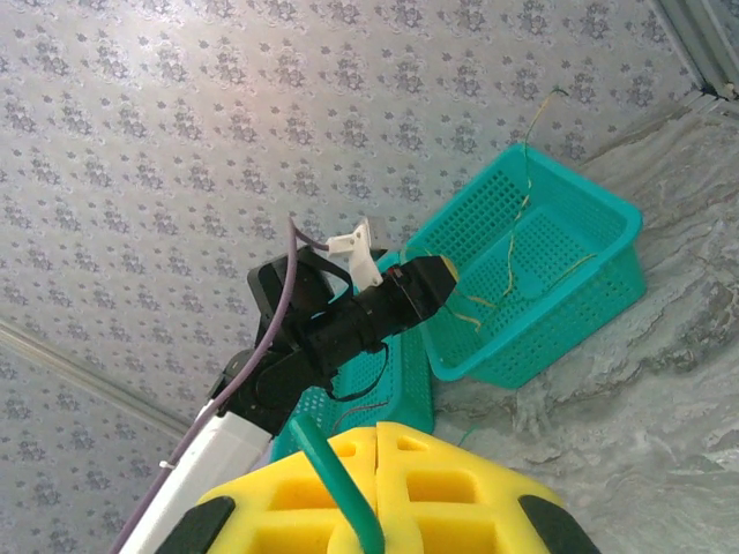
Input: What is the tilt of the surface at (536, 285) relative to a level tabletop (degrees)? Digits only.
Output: 1
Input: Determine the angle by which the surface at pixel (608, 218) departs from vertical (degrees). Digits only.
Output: 14
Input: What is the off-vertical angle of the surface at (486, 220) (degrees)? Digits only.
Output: 12
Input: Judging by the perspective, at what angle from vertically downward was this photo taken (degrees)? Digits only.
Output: 68
